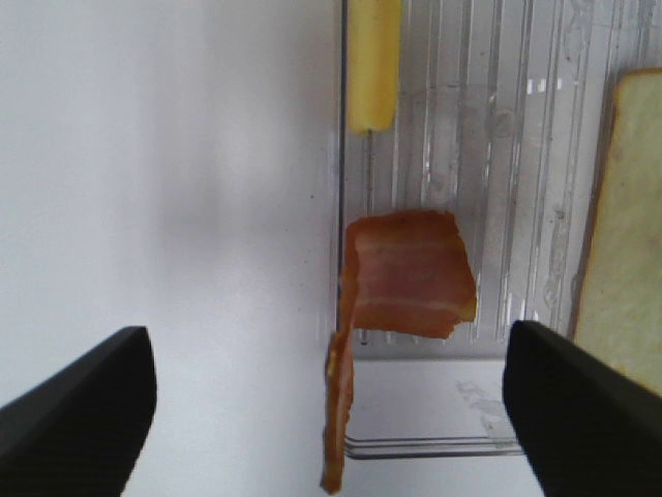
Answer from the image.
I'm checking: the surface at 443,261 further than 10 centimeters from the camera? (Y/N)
Y
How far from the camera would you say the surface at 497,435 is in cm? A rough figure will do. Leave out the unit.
16
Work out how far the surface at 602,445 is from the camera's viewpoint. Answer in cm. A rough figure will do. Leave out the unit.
8
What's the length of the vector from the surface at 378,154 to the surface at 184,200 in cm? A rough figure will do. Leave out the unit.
7
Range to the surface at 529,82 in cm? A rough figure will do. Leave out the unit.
19
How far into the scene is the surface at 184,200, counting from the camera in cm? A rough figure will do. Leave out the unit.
18
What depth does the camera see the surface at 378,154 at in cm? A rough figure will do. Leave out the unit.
19
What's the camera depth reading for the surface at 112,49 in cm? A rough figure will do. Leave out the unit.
17
